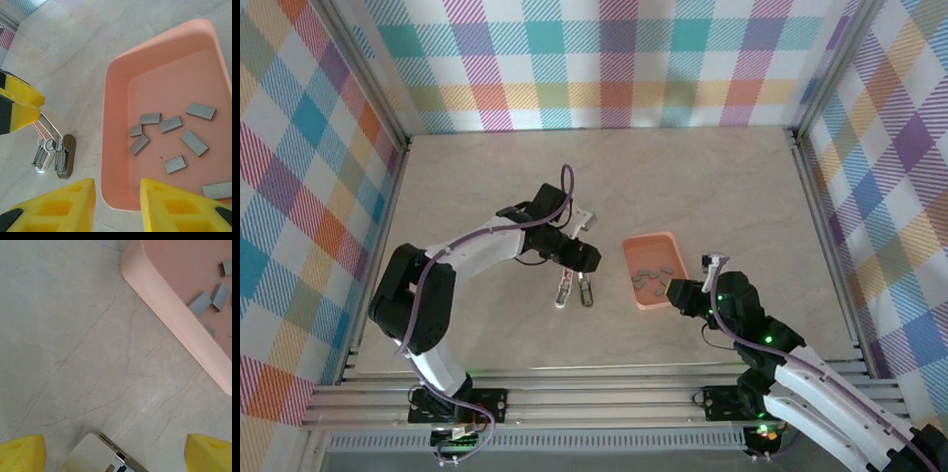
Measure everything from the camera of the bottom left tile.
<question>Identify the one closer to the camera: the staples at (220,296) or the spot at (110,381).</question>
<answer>The spot at (110,381)</answer>
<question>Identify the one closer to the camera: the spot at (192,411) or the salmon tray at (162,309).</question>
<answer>The salmon tray at (162,309)</answer>
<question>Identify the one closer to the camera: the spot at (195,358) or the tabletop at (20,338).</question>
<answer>The tabletop at (20,338)</answer>
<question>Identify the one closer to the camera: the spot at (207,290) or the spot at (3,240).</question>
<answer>The spot at (3,240)</answer>
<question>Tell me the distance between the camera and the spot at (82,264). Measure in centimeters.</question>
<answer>15.9 cm</answer>
